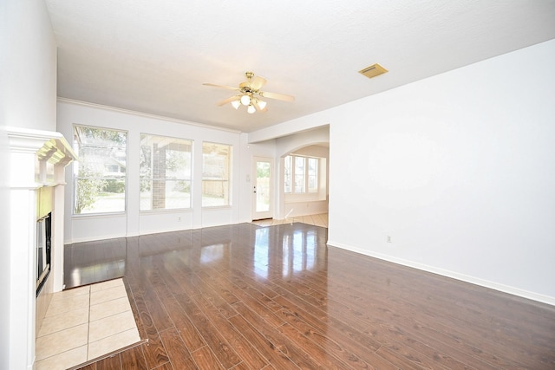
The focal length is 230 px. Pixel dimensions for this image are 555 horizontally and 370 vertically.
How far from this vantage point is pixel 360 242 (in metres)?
4.17

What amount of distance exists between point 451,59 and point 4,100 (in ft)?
13.4

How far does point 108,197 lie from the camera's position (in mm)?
4883

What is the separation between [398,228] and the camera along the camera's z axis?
3.67 meters

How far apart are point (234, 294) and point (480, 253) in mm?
3086

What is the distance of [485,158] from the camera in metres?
2.88

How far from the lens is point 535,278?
2.54 metres

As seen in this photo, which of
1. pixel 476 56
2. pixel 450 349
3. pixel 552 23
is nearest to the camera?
pixel 450 349

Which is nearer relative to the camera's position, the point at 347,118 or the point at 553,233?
the point at 553,233

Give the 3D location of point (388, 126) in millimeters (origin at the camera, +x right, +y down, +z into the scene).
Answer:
(1844, -961, 3793)

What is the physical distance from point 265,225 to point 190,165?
262 cm

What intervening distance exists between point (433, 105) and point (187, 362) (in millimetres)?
4095

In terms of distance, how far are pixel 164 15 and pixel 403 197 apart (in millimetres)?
3843

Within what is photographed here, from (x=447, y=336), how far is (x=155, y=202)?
569 cm

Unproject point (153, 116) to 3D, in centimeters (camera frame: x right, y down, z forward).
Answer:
(-285, -158, 529)

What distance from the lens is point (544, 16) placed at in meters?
2.12

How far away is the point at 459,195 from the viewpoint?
3072 mm

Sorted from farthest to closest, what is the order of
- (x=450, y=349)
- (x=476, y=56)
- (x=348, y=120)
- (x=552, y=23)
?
(x=348, y=120)
(x=476, y=56)
(x=552, y=23)
(x=450, y=349)

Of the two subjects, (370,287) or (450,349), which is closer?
(450,349)

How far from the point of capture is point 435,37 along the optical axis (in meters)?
2.42

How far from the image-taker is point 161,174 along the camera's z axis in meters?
5.56

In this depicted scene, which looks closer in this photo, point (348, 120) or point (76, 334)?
point (76, 334)

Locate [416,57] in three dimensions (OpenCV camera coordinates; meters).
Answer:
(1.70, -1.56, 2.81)
